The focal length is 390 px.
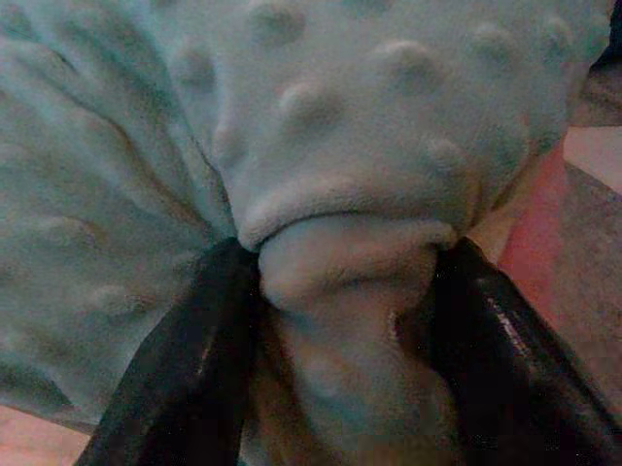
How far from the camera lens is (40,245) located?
3.22 inches

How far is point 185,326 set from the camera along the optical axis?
0.07 meters

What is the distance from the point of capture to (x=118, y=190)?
3.42 inches

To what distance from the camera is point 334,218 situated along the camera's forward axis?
0.07 meters

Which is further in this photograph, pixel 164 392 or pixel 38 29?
pixel 38 29

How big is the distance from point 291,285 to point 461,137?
0.140 ft

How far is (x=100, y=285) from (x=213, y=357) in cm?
3.8

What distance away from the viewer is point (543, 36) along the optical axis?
0.267 feet

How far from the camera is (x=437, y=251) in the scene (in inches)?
3.17

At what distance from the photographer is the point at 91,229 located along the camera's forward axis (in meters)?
0.09

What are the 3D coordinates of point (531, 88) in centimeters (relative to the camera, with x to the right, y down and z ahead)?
(4.6, -3.0, 8.2)

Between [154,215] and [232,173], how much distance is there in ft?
0.07

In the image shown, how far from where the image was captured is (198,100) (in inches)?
3.26

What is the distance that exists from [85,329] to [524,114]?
0.10 meters

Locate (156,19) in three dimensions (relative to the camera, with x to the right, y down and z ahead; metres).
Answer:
(-0.033, -0.044, 0.081)

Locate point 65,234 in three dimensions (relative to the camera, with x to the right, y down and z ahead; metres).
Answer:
(-0.052, 0.001, 0.082)

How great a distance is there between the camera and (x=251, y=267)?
0.08 metres

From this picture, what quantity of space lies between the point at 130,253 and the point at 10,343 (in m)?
0.03

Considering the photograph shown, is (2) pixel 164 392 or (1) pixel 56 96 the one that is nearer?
(2) pixel 164 392

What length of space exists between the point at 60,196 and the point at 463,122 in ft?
0.28
